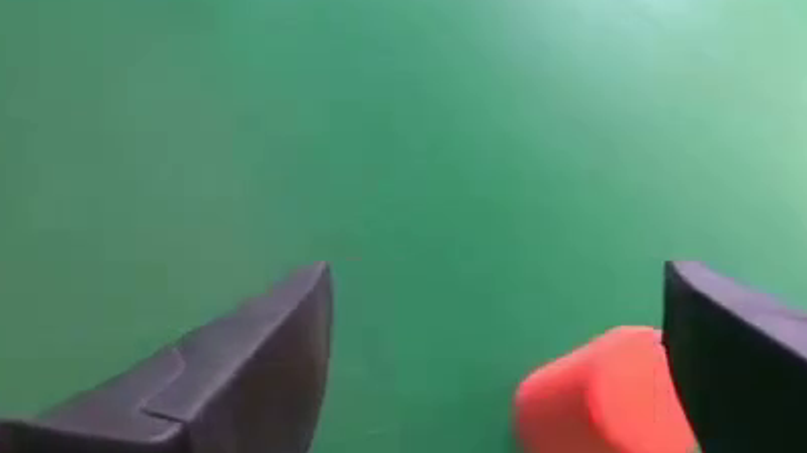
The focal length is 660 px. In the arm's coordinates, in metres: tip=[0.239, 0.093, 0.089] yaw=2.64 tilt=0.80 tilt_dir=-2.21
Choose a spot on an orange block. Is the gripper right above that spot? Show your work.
Orange block: at (601, 401)
Where the gripper would land: (426, 373)
Gap right in the picture ≈ 0.032 m
Gap up in the picture ≈ -0.013 m
Picture right, in the arm's axes = (cos(yaw), sin(yaw)) = (cos(2.64), sin(2.64)) = (-0.877, 0.481)
Picture up, in the arm's axes = (-sin(yaw), cos(yaw)) = (-0.481, -0.877)
Move = gap right * picture right + gap up * picture up = 0.032 * (-0.877, 0.481) + (-0.013) * (-0.481, -0.877) = (-0.022, 0.027) m
New position = tip + move = (0.239, 0.093) + (-0.022, 0.027) = (0.217, 0.120) m
Distance to move = sqrt((-0.022)^2 + 0.027^2) = 0.035 m
Lined up (within 0.02 m)? 0.035 >= 0.02, so no
